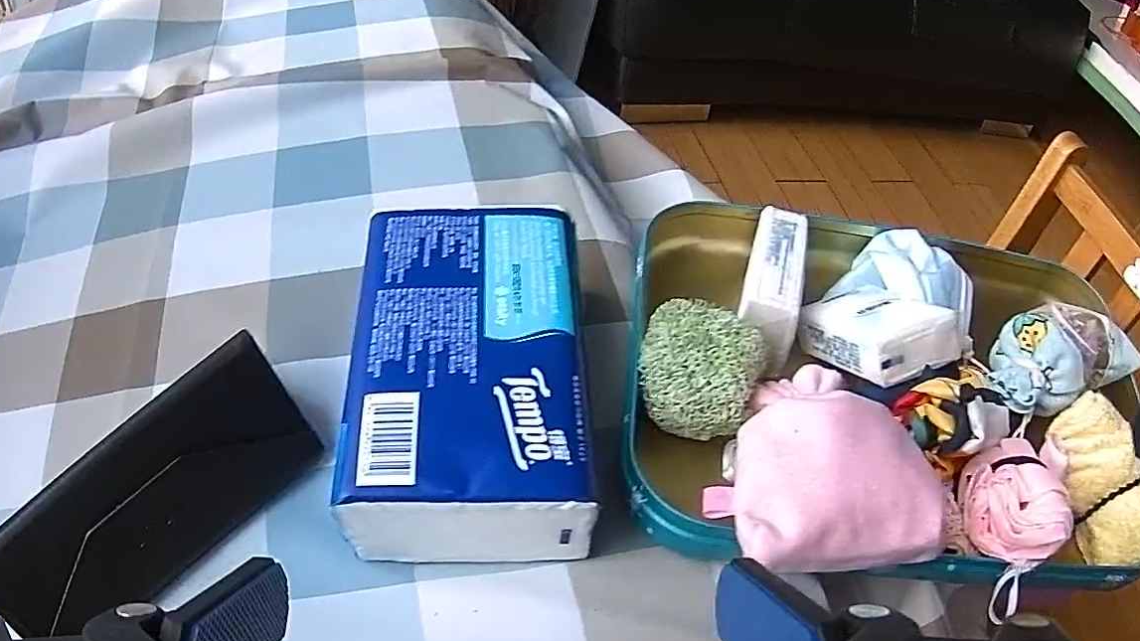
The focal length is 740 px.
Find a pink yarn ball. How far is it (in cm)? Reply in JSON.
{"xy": [1012, 499], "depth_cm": 25.6}
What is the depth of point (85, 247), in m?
0.419
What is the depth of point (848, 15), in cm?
94.5
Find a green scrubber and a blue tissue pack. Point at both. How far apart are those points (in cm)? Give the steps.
Green scrubber: pixel (699, 370), depth ≈ 31.1 cm
Blue tissue pack: pixel (470, 375), depth ≈ 28.6 cm
Gap in the image plane ≈ 9.7 cm
Depth gap = 31.1 - 28.6 = 2.5 cm
Total distance = √(gap in the image plane² + depth gap²) = √(9.7² + 2.5²) = 10.0 cm
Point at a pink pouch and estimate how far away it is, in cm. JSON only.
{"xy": [833, 479], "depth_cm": 24.1}
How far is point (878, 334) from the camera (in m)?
0.308
